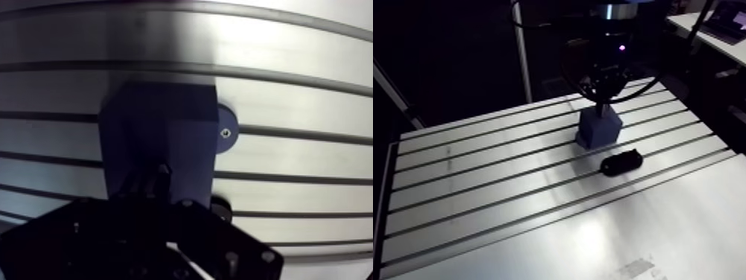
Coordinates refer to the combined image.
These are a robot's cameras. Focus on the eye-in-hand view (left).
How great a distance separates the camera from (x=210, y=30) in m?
0.205

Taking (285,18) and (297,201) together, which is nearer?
(285,18)

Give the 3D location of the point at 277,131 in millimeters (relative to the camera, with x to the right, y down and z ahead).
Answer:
(82, -8, 249)

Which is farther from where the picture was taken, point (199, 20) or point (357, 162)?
point (357, 162)

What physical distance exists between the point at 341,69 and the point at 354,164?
104mm

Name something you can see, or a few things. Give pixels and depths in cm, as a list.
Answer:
- tiny bright screw (228,132): 23.7 cm

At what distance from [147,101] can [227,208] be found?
146 mm

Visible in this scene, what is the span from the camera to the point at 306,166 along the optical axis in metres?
0.258

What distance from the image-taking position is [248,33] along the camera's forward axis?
8.03 inches

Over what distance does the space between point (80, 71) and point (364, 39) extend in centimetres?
24.3

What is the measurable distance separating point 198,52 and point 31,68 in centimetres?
15.5

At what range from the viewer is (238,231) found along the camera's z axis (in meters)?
0.106

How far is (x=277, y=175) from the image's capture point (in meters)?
0.272

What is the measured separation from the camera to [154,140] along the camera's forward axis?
0.175m

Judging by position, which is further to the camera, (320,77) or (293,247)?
(293,247)

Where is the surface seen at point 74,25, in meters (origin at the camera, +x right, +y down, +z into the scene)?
(-0.092, -0.093, 0.207)

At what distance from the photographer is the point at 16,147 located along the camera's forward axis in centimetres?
27.0

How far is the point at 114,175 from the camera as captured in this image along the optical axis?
18.9cm
